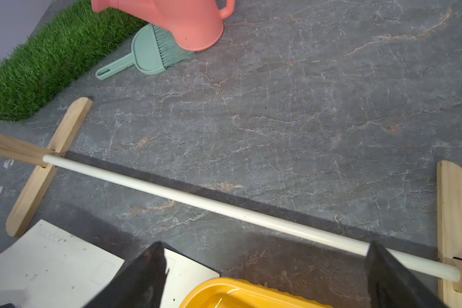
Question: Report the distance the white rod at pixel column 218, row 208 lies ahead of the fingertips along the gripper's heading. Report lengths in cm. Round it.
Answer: 15

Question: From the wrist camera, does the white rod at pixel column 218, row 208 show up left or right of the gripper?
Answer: left

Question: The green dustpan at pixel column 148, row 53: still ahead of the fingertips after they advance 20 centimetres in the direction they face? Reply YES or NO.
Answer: YES

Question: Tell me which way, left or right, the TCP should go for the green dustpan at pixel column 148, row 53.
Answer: left

